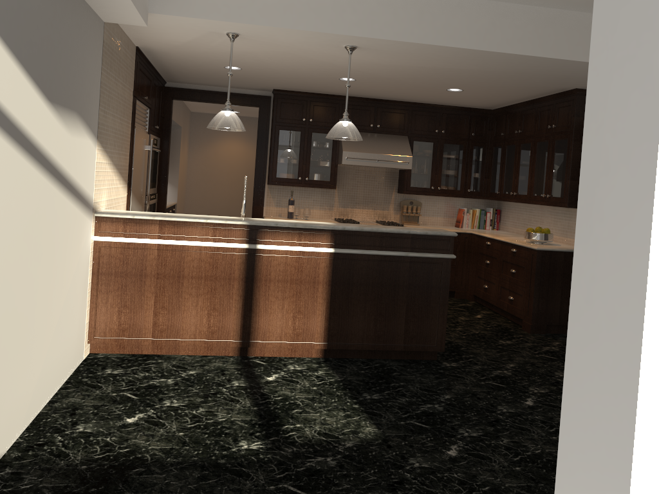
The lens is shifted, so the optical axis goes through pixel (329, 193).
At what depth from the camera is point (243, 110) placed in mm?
10208

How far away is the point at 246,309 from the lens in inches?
176

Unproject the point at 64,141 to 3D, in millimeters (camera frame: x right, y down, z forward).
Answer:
(-1586, -308, 3395)

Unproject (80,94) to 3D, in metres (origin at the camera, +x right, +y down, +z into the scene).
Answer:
(-1.61, -0.64, 3.66)

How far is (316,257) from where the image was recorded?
453 centimetres

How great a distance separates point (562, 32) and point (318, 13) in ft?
6.69

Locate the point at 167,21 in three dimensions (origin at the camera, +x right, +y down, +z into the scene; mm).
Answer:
(-1259, -1332, 4404)

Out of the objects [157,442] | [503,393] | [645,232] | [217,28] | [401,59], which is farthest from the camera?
[401,59]

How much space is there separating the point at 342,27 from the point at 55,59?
2.13 metres

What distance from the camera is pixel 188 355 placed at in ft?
14.7

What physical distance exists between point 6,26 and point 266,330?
286 centimetres

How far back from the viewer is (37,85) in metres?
2.89

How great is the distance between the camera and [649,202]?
0.70 meters

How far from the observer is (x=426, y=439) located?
327 cm

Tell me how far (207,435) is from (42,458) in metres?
0.82

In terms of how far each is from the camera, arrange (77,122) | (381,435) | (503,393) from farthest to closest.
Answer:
(503,393), (77,122), (381,435)

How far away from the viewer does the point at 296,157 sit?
24.6ft

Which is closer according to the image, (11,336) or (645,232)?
(645,232)

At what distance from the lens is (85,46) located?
3.72 meters

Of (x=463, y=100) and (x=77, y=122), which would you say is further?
(x=463, y=100)

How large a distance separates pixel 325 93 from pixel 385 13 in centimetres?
306

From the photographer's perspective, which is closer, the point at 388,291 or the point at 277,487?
the point at 277,487

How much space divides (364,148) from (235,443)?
4843 mm
